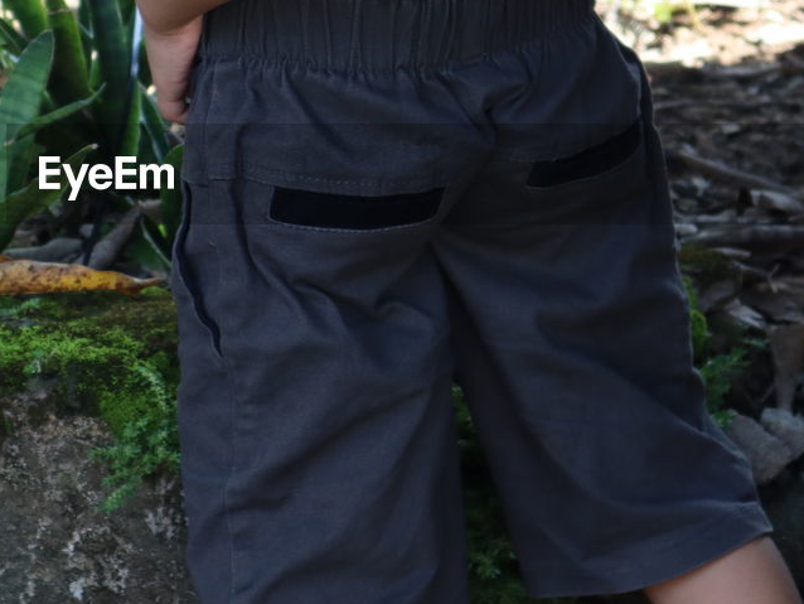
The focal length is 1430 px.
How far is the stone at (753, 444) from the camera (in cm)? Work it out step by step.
Endpoints: (729, 411), (772, 481)
Physical size ≈ 12.4 cm
Size in pixels = √((772 − 729)² + (481 − 411)²) = 82 px
Distance from the camera = focal length × physical size / size in pixels = 1430 × 12.4 / 82 = 216.2 cm
